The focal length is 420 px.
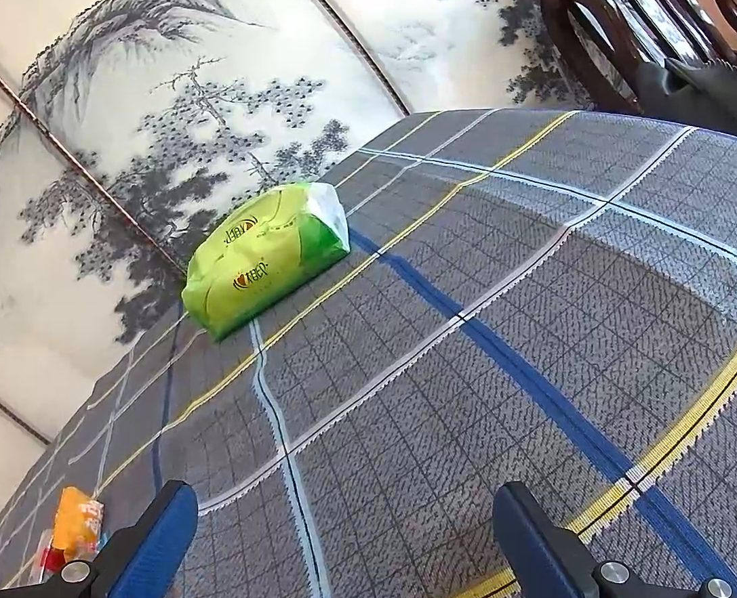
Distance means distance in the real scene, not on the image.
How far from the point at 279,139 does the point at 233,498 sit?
61.6cm

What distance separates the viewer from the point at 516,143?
30.0cm

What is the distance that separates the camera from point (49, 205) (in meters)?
0.531

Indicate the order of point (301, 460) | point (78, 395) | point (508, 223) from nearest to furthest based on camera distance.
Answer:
point (301, 460), point (508, 223), point (78, 395)

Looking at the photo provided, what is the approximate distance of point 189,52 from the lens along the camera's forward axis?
1.813ft

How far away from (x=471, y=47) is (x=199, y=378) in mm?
802

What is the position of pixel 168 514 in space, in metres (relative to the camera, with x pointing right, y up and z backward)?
(-0.048, -0.050, -0.082)

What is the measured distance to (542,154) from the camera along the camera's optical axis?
266 millimetres

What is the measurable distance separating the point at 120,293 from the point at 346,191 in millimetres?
454

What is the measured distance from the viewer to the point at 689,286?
12.7 cm

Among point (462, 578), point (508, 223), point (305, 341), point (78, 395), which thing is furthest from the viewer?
point (78, 395)

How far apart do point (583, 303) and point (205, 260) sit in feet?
0.921

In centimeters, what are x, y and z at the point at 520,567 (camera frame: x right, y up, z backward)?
(3.7, -6.0, -7.7)

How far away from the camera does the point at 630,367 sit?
0.121 meters

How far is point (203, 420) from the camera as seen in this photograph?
0.254 m

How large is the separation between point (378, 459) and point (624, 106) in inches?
37.30

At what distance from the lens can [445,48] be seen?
28.25 inches

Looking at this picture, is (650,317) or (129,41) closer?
(650,317)

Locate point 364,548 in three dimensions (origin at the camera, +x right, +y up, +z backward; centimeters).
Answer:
(0.0, -8.6, -12.6)

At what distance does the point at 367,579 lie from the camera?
0.116 m

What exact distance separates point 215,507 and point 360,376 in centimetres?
10.2

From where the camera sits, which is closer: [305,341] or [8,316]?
[305,341]

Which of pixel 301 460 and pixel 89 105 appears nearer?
pixel 301 460
